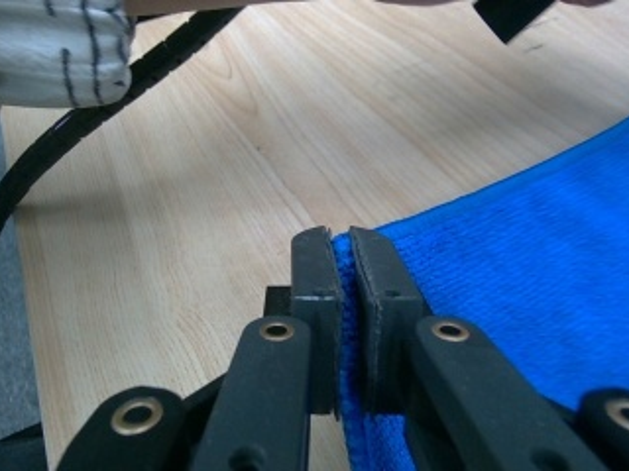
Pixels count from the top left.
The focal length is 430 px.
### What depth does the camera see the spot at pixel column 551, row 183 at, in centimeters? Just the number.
19.1

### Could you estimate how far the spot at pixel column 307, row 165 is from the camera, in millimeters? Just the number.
207

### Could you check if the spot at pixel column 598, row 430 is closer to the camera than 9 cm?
Yes

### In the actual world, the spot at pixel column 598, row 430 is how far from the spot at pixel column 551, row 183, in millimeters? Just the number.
161

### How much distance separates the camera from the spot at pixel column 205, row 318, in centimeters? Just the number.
15.9

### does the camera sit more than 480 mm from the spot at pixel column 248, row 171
No

